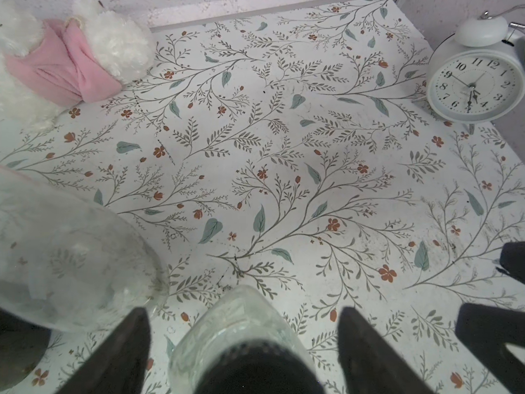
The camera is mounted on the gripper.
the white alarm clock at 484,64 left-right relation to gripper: right
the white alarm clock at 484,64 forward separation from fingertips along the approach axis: 29.7 cm
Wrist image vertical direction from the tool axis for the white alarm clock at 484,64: up
